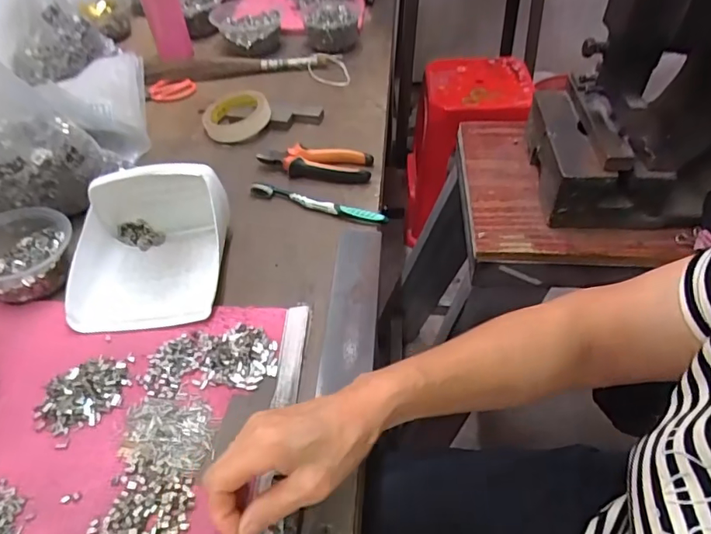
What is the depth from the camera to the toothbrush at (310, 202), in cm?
62.5
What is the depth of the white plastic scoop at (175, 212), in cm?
53.0
